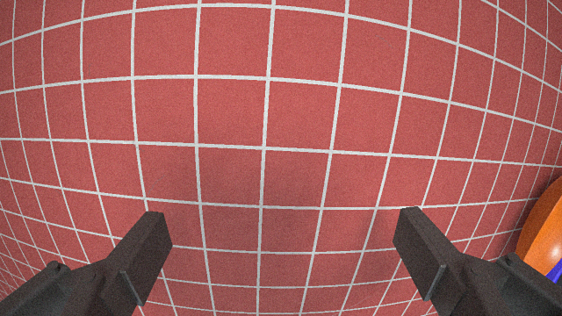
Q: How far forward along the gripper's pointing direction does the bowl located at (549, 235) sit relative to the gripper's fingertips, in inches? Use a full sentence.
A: The approach-axis offset between the TCP and the bowl located at (549, 235) is 1 inch.
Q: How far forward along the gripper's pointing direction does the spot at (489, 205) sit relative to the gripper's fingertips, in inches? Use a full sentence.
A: The approach-axis offset between the TCP and the spot at (489, 205) is 1 inch.
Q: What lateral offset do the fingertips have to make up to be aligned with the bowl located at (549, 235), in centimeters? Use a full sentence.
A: Relative to the jaws, the side-to-side position of the bowl located at (549, 235) is 24 centimeters right.
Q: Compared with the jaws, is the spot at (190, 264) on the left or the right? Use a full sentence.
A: Relative to the end effector, the spot at (190, 264) falls on the left.
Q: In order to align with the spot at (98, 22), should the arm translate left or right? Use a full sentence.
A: With respect to the fingers, the spot at (98, 22) is located on the left.
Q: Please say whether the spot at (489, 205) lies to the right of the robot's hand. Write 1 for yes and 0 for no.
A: 1
